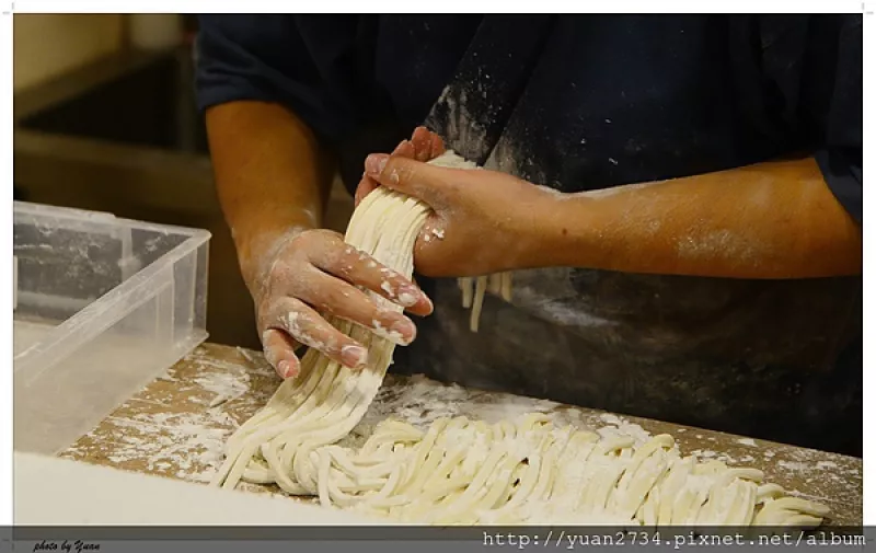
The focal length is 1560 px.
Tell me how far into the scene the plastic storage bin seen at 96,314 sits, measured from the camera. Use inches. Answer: 41.5in
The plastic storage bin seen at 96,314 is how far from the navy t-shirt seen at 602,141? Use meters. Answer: 0.377m
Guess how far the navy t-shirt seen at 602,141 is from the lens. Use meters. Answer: 1.123m
